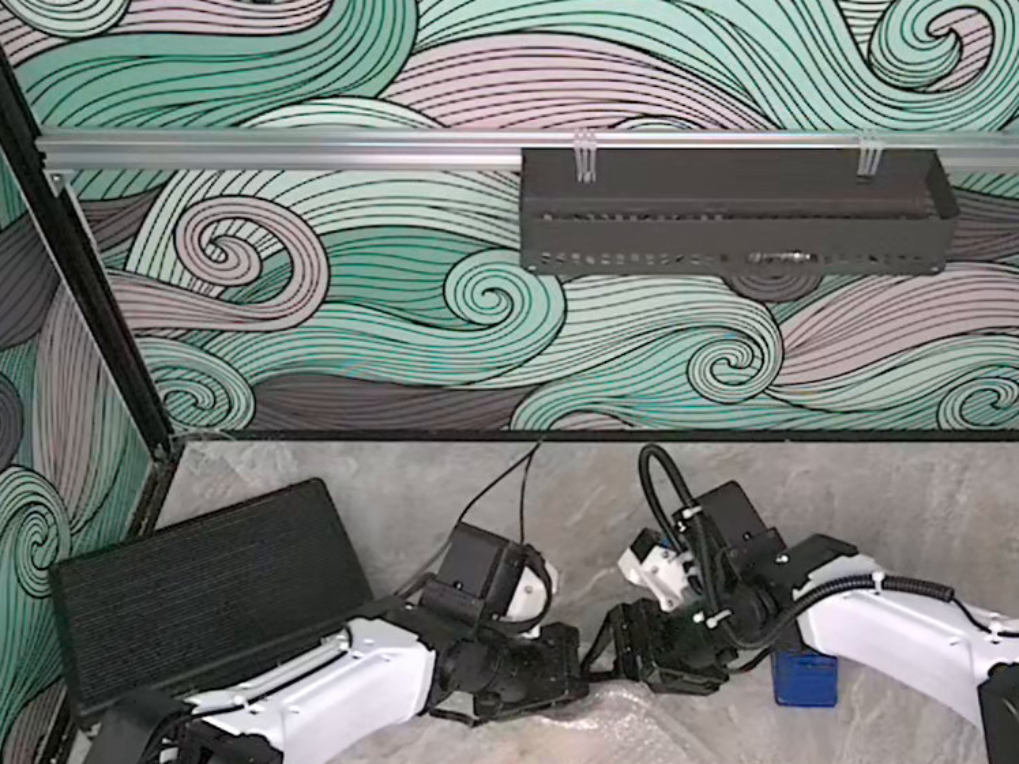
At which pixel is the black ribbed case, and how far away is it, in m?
(139, 621), 0.996 m
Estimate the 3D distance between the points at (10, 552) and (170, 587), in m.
0.151
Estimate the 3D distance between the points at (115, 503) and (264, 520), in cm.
23.4
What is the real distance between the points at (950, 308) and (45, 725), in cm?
108.4
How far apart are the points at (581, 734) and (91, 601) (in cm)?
53.2
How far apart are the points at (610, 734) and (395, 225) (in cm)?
58.4
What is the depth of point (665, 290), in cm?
111.8
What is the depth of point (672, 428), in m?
1.290
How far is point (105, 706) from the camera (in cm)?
93.0
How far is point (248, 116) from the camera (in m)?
0.965
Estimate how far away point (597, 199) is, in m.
0.966
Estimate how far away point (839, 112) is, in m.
0.963
